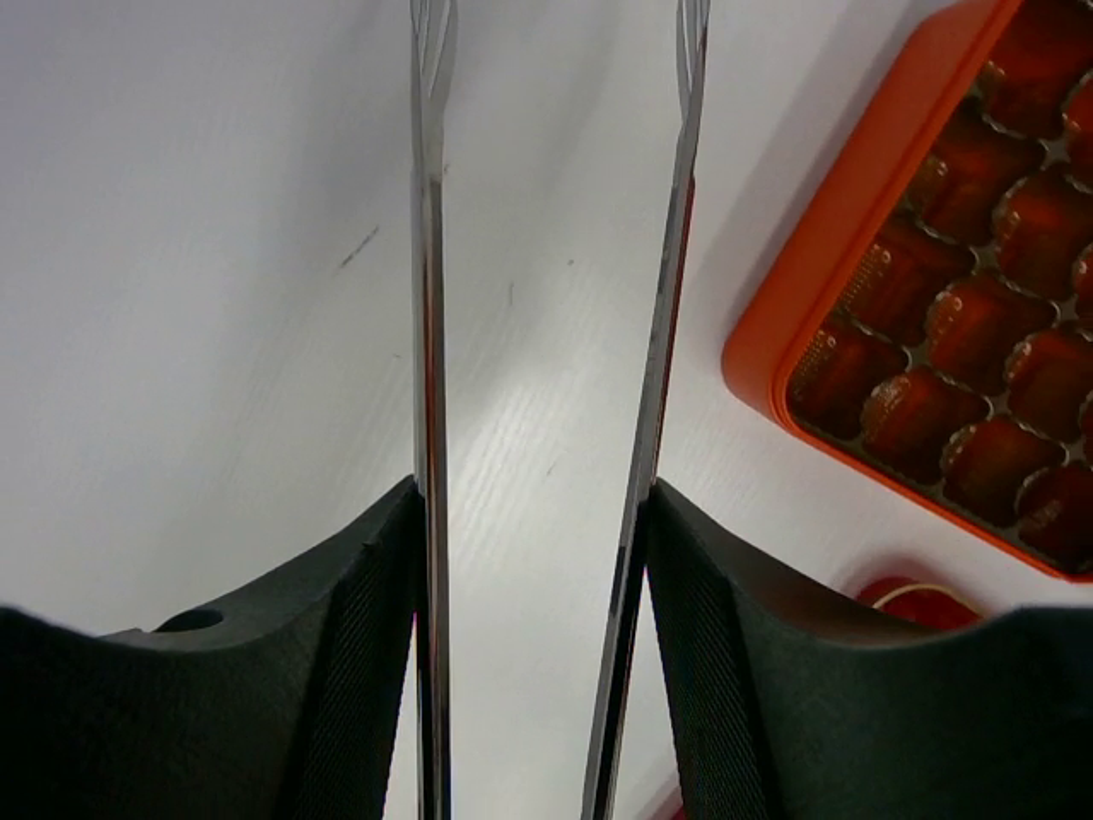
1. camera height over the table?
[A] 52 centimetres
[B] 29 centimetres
B
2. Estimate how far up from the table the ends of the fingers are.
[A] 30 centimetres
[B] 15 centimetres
B
